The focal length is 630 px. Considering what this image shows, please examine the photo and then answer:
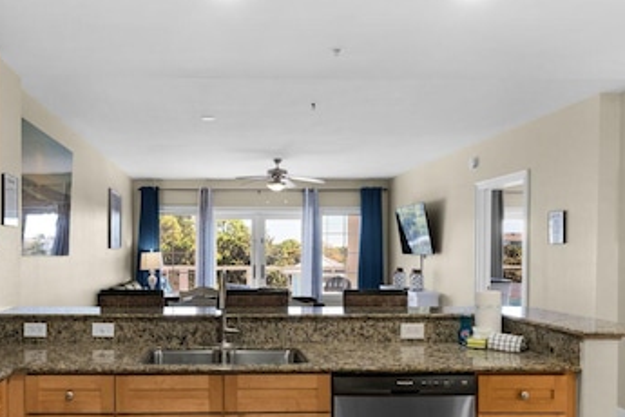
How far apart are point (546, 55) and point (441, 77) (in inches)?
22.1

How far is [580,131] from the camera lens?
5.06 metres

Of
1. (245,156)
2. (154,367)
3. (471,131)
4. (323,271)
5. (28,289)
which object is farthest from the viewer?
(323,271)

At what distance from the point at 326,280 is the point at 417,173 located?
7.31 ft

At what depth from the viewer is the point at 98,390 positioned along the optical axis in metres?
2.44

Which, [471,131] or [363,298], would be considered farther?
[471,131]

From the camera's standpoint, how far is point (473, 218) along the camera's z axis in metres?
6.97

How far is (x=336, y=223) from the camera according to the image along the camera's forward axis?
389 inches

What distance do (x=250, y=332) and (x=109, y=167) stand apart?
483 cm

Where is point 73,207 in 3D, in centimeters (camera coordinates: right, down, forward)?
(-217, -1, 552)

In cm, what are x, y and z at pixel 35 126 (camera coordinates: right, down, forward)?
(-196, -59, 431)

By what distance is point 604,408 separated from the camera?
273 centimetres

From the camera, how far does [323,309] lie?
11.5 ft

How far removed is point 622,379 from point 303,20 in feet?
11.9

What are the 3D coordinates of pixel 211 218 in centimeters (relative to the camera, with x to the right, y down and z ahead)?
(-154, 15, 945)

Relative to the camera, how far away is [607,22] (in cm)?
307

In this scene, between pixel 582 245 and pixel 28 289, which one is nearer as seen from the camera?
pixel 28 289

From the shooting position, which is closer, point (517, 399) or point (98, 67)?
point (517, 399)

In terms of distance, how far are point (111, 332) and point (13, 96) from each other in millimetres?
1498

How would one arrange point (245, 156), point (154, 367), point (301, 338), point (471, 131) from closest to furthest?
1. point (154, 367)
2. point (301, 338)
3. point (471, 131)
4. point (245, 156)

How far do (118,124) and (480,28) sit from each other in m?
3.31

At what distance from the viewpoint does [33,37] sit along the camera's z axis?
2935 millimetres

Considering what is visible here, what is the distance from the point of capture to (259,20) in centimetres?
284
